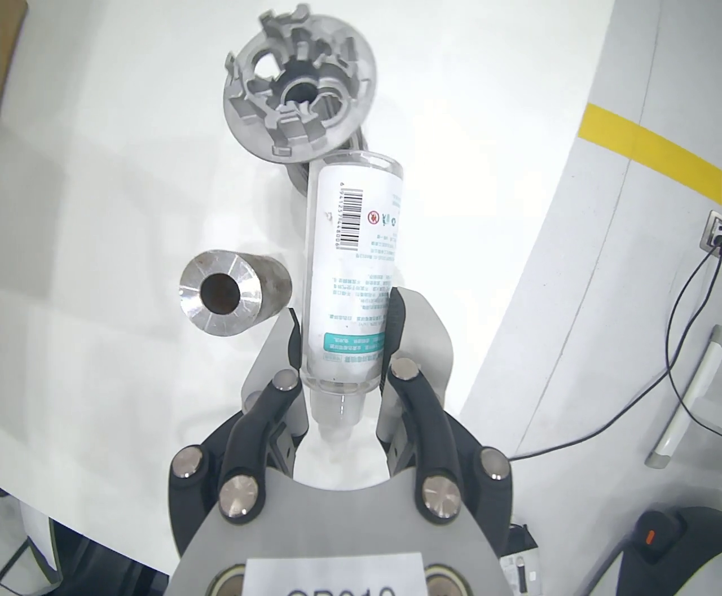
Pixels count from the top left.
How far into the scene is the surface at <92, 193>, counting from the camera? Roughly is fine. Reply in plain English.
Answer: The camera is 16 cm from the surface at <92, 193>.
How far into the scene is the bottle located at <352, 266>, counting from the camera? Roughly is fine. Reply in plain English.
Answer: The camera is 10 cm from the bottle located at <352, 266>.
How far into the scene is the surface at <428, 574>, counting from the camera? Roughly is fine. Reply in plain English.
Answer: The camera is 5 cm from the surface at <428, 574>.
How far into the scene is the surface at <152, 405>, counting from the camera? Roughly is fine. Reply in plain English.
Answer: The camera is 18 cm from the surface at <152, 405>.
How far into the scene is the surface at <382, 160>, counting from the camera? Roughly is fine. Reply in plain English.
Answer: The camera is 10 cm from the surface at <382, 160>.
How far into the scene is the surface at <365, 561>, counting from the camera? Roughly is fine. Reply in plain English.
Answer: The camera is 5 cm from the surface at <365, 561>.
